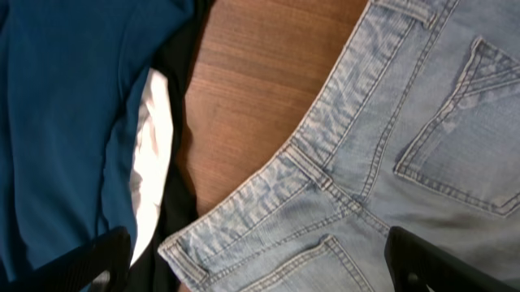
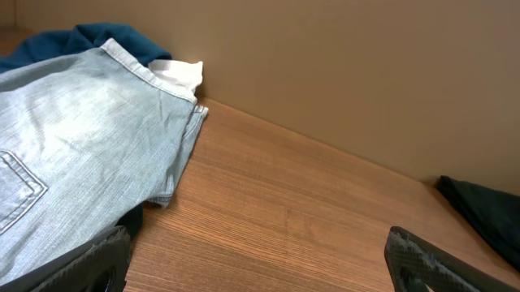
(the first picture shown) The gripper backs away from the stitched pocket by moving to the left.
